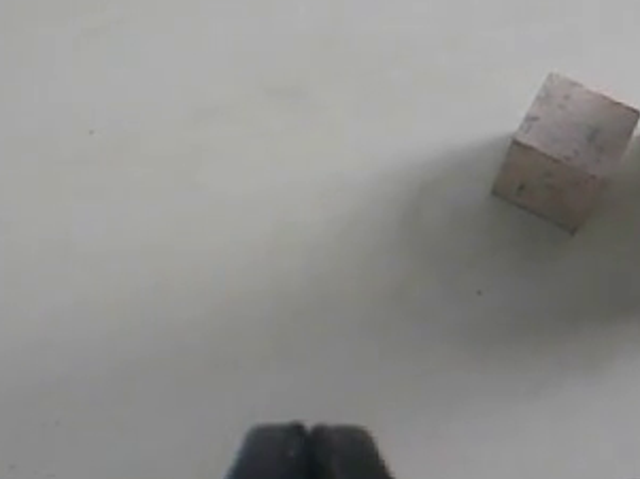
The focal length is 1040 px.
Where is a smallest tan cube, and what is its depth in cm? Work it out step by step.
Location: (573, 139)
Opposite edges: (535, 212), (595, 92)
Size in pixels = √((595 - 535)² + (212 - 92)²) = 134 px
Physical size ≈ 5.3 cm
Depth = focal length × physical size / size in pixels = 1040 × 5.3 / 134 = 41.1 cm
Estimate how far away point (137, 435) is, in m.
0.376
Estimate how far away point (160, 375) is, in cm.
38.7
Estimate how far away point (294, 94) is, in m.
0.454
